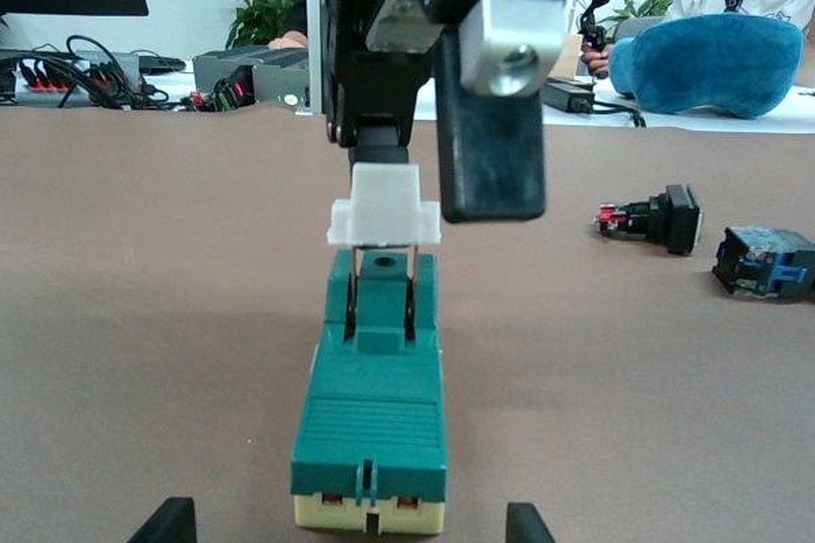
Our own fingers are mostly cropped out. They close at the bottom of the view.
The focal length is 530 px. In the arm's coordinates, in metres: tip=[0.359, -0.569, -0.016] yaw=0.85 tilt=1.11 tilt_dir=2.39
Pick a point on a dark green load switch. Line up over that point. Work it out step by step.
Dark green load switch: pixel (369, 408)
Going straight down, the gripper lands at: (350, 531)
Gap right in the picture ≈ 0.005 m
Gap up in the picture ≈ 0.017 m
Picture right, in the arm's axes = (cos(yaw), sin(yaw)) = (cos(0.85), sin(0.85)) = (0.660, 0.751)
Picture up, in the arm's axes = (-sin(yaw), cos(yaw)) = (-0.751, 0.660)
Move = gap right × picture right + gap up × picture up = 0.005 × (0.660, 0.751) + 0.017 × (-0.751, 0.660) = (-0.009, 0.015) m
New position = tip + move = (0.359, -0.569) + (-0.009, 0.015) = (0.350, -0.554) m
Length of the move = √((-0.009)² + 0.015²) = 0.017 m
Lined up before the move (within 0.02 m)? 0.017 < 0.02, so yes
